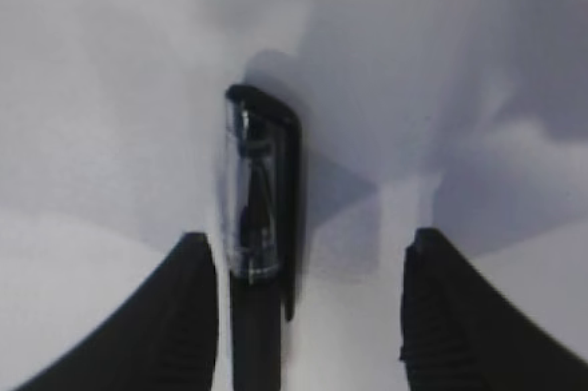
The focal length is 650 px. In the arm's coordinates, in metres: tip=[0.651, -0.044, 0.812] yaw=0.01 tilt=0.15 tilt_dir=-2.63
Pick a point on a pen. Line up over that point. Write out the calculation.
Pen: pixel (257, 251)
Going straight down, the gripper lands at: (309, 228)
Offset right in the image ~ -0.010 m
Offset up in the image ~ -0.002 m
Image right, in the arm's axes = (cos(yaw), sin(yaw)) = (cos(0.01), sin(0.01)) = (1.000, 0.010)
Image up, in the arm's axes = (-sin(yaw), cos(yaw)) = (-0.010, 1.000)
Move = offset right * image right + offset up * image up = -0.010 * (1.000, 0.010) + (-0.002) * (-0.010, 1.000) = (-0.010, -0.002) m
Goal = tip + move = (0.651, -0.044) + (-0.010, -0.002) = (0.641, -0.046) m
Distance to move = sqrt((-0.010)**2 + (-0.002)**2) = 0.010 m
Lined up to begin with (within 0.02 m)? 0.010 < 0.02, so yes
